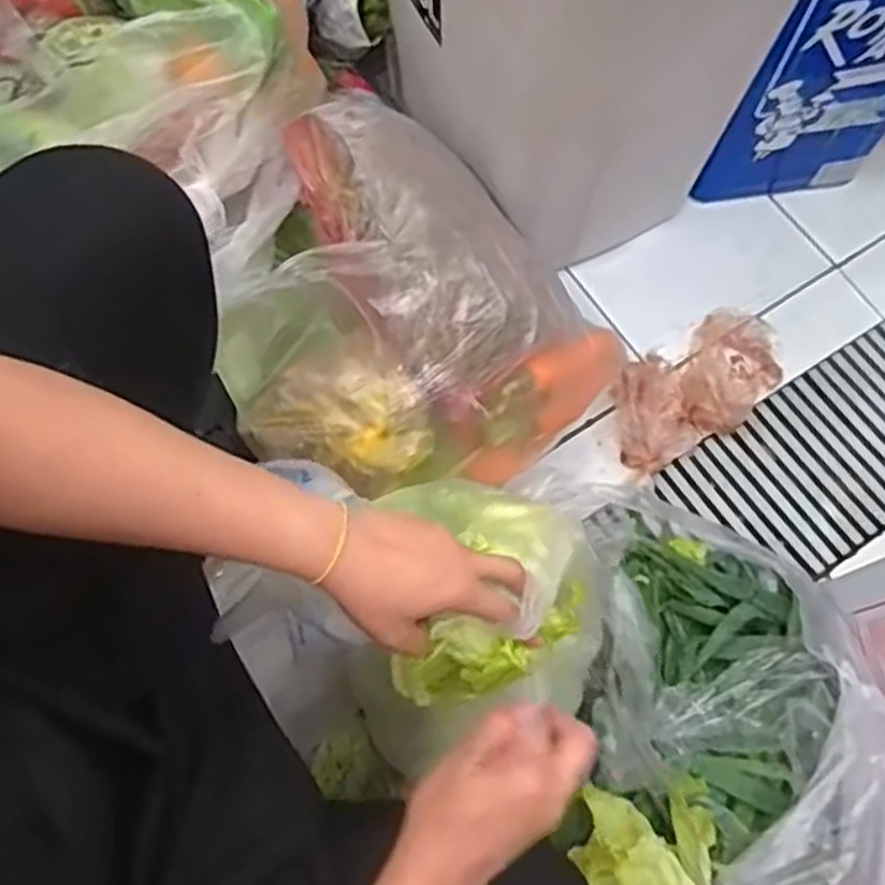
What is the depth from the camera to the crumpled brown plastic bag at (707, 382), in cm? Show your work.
Edges: (617, 436), (773, 341)
Physical span across the line of sight ≈ 22.0 cm
Span in pixels = √((773 - 617)² + (436 - 341)²) = 183 px
Focal length ≈ 800 px
Depth = focal length · physical span / span in pixels = 800 · 22.0 / 183 = 96.2 cm
